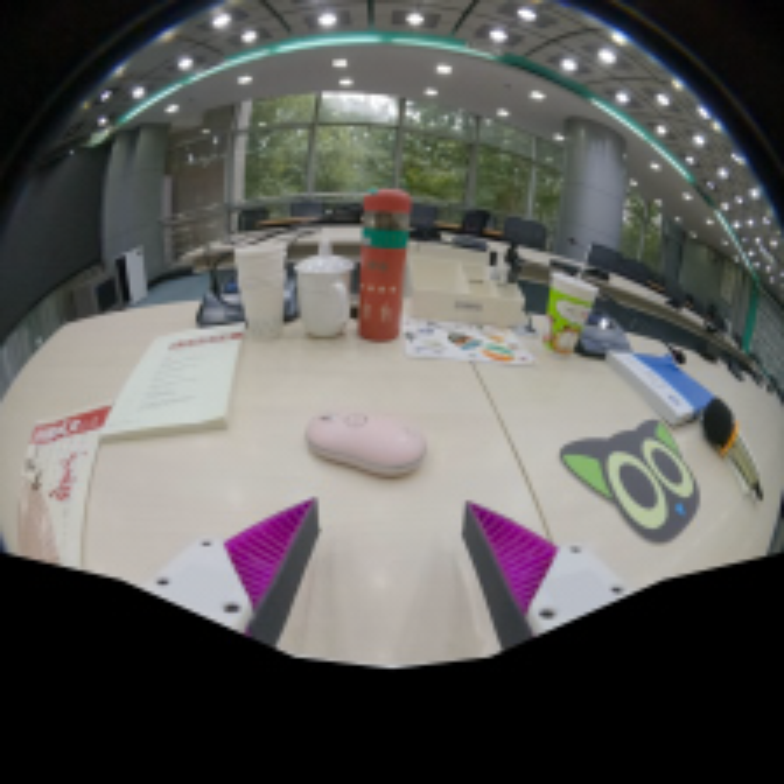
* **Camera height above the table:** 20 cm
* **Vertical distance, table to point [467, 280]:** 7 cm
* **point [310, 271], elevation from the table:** 11 cm
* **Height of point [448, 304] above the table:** 3 cm
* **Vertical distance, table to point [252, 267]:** 12 cm
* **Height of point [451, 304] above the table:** 3 cm
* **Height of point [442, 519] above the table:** 0 cm
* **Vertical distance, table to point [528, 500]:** 0 cm
